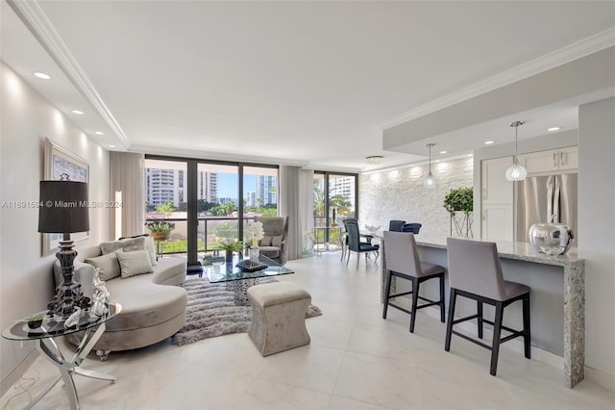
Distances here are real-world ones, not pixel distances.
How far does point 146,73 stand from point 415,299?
3.40m

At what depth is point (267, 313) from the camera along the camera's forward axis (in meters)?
2.43

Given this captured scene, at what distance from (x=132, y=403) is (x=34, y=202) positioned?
6.30 feet

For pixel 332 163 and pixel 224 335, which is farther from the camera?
pixel 332 163

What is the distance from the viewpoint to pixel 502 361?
2.36 meters

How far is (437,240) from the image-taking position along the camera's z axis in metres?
3.29

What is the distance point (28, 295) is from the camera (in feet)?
7.54

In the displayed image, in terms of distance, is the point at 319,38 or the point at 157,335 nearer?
the point at 319,38

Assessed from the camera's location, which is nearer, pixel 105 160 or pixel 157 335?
pixel 157 335

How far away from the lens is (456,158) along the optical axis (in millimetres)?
5801

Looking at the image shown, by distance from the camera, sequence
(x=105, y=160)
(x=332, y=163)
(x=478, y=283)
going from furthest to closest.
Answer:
(x=332, y=163) > (x=105, y=160) > (x=478, y=283)

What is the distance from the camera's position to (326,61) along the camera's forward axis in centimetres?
223

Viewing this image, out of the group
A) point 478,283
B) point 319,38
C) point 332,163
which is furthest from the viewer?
point 332,163

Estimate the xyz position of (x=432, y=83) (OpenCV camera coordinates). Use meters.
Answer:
(1.20, -1.17, 2.62)

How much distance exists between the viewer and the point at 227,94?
291cm

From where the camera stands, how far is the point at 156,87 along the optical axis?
272 cm

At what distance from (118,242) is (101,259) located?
60cm

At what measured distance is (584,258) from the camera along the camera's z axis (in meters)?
2.14

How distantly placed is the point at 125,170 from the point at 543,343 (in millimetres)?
6479

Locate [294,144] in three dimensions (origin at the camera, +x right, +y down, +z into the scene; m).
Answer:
(-0.25, -1.15, 5.23)

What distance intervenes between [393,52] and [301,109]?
1424mm

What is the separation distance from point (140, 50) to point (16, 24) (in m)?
0.67

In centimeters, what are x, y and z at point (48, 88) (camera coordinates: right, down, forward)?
(-229, -103, 242)
